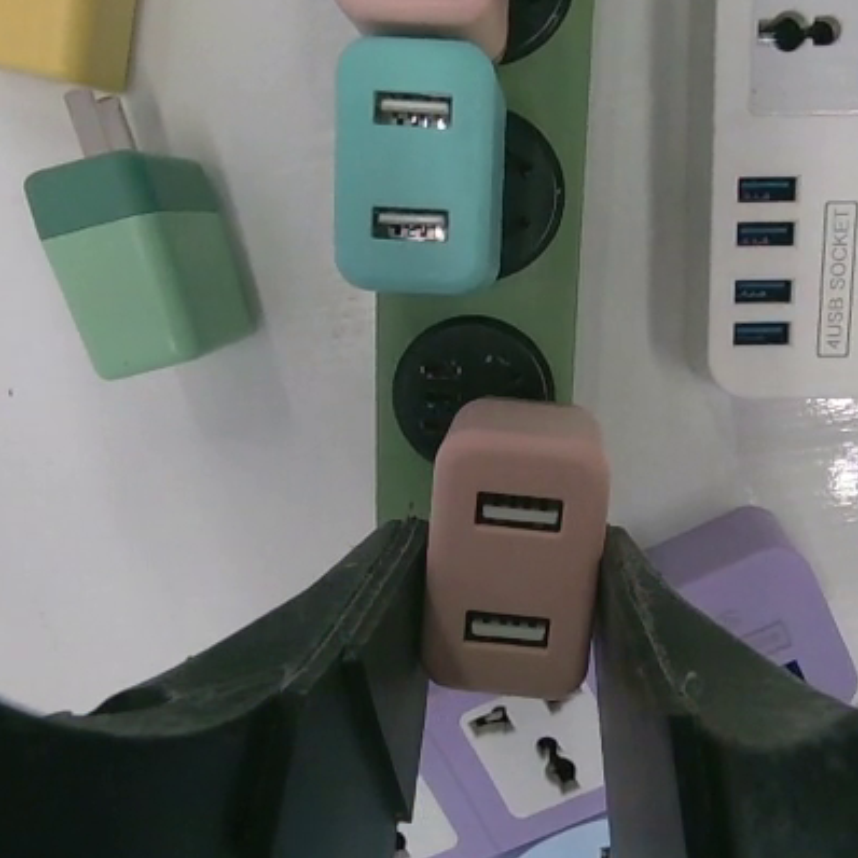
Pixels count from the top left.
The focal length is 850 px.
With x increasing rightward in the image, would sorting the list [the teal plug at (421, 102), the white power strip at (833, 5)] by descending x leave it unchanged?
no
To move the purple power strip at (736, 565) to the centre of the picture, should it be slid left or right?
left
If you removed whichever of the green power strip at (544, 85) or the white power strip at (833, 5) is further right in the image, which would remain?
the green power strip
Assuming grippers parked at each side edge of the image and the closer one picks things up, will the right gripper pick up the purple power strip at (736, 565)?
yes
